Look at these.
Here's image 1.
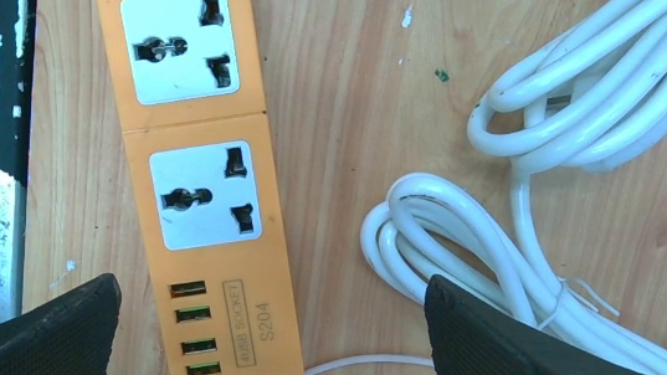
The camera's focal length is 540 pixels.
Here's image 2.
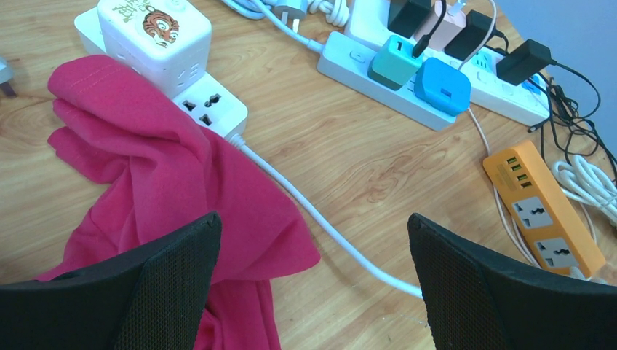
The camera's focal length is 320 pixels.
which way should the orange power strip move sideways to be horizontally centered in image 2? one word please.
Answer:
Left.
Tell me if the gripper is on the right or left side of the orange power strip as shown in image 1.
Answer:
Right.
